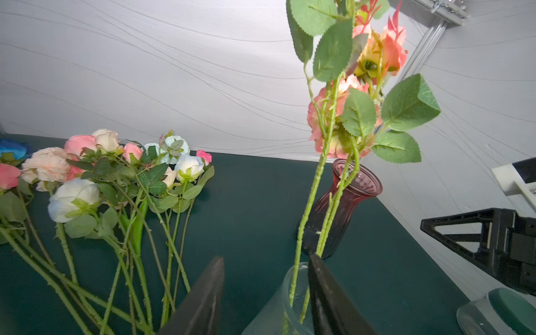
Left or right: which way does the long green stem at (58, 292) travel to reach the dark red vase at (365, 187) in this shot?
right
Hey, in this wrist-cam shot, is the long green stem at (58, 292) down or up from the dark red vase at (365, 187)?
down
